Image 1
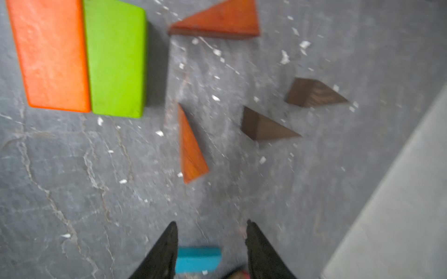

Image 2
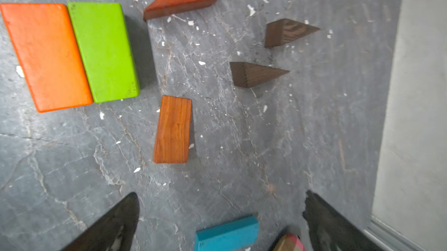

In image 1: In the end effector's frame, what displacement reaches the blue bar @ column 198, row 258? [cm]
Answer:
left by 2.4 cm, then down by 14.5 cm, then forward by 6.2 cm
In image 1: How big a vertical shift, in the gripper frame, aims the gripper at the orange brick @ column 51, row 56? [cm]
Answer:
up by 8.8 cm
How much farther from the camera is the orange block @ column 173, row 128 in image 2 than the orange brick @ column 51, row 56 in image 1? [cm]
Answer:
7.7 cm
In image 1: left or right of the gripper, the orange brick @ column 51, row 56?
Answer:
left
